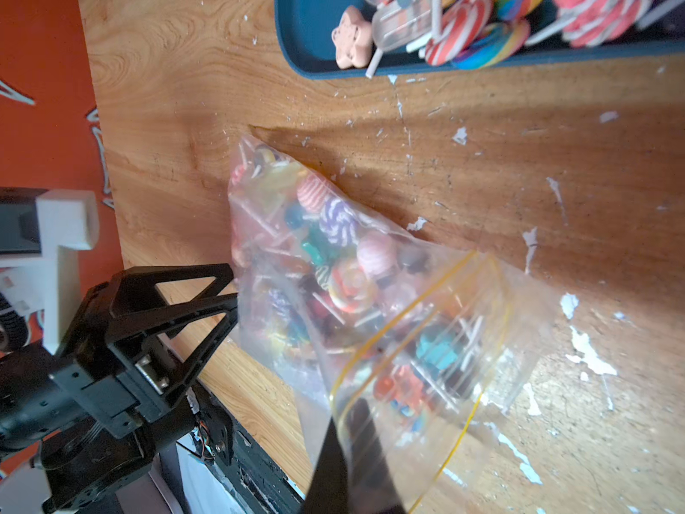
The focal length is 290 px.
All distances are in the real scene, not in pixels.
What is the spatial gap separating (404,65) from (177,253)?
355 mm

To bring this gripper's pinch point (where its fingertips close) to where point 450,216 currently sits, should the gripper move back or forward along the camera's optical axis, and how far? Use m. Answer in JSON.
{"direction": "forward", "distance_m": 0.043}

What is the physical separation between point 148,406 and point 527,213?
0.246 meters

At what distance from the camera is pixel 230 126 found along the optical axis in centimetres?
24.4

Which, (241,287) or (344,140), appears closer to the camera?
(344,140)

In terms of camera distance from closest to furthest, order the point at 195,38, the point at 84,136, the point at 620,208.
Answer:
the point at 620,208
the point at 195,38
the point at 84,136

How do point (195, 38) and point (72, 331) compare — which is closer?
point (72, 331)

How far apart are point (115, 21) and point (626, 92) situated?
511 millimetres

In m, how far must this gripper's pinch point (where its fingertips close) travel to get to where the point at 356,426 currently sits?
0.017

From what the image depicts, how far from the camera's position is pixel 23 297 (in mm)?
177

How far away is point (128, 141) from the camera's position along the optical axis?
0.412 meters

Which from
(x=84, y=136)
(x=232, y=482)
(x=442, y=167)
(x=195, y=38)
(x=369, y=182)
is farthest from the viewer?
(x=84, y=136)

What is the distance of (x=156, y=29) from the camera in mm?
296

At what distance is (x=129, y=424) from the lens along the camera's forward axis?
201mm

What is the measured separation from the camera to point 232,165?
240 mm

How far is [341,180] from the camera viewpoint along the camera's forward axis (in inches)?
7.05

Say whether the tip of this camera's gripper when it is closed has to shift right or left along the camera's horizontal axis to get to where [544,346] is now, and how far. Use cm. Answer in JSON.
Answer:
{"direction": "right", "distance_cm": 8.5}

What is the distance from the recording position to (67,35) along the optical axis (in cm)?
46.4

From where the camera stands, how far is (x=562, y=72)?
0.101 m

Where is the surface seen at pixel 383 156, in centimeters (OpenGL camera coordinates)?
(2.3, 5.2, -15.6)

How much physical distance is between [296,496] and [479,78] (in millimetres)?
371

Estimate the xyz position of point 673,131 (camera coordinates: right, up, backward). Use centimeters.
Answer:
(10.6, 3.7, -8.7)

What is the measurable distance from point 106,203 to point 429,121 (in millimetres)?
650

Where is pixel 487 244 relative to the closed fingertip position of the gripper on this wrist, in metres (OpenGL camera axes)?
(0.063, 0.054, -0.034)

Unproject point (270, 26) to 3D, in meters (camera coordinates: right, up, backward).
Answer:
(-0.048, 0.145, -0.192)

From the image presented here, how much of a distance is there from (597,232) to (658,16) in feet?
0.203

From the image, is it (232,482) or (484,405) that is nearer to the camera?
(484,405)
